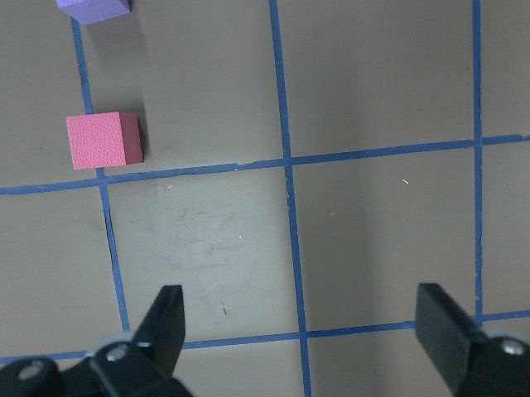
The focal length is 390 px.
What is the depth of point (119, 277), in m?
0.519
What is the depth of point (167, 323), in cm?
12.4
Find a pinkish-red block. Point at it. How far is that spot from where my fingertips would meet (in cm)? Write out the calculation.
Where the fingertips would meet: at (299, 291), depth ≈ 15.9 cm
Pinkish-red block: at (103, 138), depth ≈ 42.9 cm
Ahead = object depth - fingertip depth = 42.9 - 15.9 = 27.0 cm
Right of the fingertips ≈ -19.7 cm
Down from the fingertips ≈ -10.4 cm
Straight-line distance = √(ahead² + right² + down²) = √(27.0² + (-19.7)² + (-10.4)²) = 35.0 cm
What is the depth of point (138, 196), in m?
0.501
